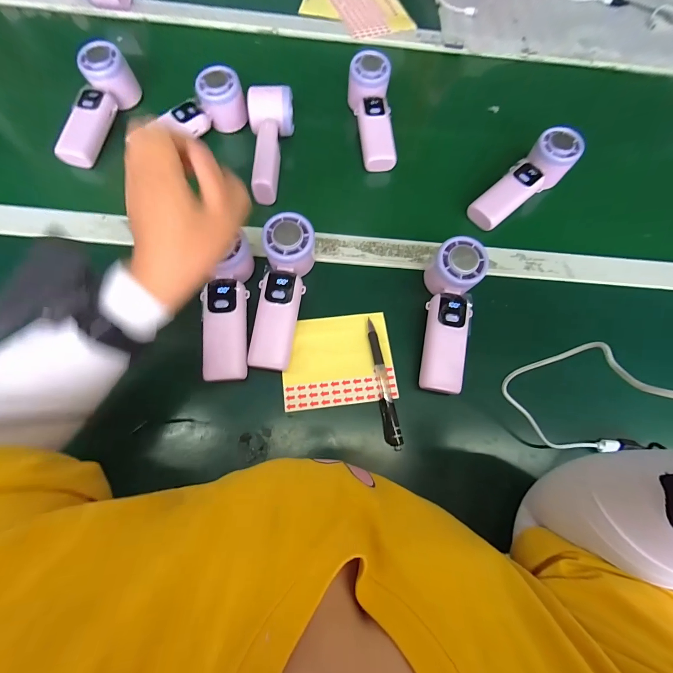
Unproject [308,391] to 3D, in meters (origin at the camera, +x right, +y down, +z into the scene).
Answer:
(-0.030, 0.059, 0.345)

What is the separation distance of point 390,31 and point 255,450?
718 mm

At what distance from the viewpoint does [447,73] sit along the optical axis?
703 mm

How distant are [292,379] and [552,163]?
433 mm

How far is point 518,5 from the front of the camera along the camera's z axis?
622mm

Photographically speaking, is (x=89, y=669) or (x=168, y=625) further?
(x=168, y=625)

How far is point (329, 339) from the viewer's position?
0.365 metres

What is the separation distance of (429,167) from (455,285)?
0.597m

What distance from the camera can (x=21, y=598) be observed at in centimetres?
13.4

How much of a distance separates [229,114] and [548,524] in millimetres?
583

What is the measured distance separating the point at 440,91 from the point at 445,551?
87.4 cm

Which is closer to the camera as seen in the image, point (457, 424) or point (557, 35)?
point (457, 424)

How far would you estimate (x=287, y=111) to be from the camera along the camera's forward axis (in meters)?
0.435

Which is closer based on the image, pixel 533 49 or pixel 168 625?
pixel 168 625

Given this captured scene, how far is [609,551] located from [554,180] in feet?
1.411

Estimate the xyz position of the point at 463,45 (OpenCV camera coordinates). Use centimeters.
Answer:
(21.8, -49.9, 55.9)

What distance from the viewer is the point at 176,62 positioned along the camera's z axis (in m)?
0.588

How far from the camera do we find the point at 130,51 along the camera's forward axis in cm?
57.7

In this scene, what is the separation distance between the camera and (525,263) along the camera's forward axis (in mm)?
414

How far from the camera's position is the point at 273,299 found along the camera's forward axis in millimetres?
343

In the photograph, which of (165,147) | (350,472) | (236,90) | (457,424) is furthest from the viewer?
(457,424)

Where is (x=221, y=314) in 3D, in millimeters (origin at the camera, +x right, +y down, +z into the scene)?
(-118, -23, 335)

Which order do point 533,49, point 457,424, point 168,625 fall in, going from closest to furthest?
point 168,625, point 457,424, point 533,49
